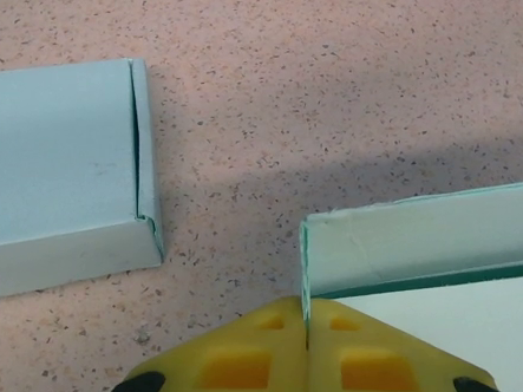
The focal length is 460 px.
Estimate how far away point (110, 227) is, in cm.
18.7
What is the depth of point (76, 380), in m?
0.190
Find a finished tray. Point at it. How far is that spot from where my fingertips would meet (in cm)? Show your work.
Where the fingertips would meet: pixel (309, 326), depth: about 9.3 cm
Finished tray: pixel (32, 170), depth: about 19.9 cm
Forward = object depth - fingertip depth = 19.9 - 9.3 = 10.6 cm
Right of the fingertips: about -11.9 cm
Down from the fingertips: about -2.9 cm
Total distance = sqrt(forward^2 + right^2 + down^2) = sqrt(10.6^2 + (-11.9)^2 + (-2.9)^2) = 16.2 cm
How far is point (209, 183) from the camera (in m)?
0.252
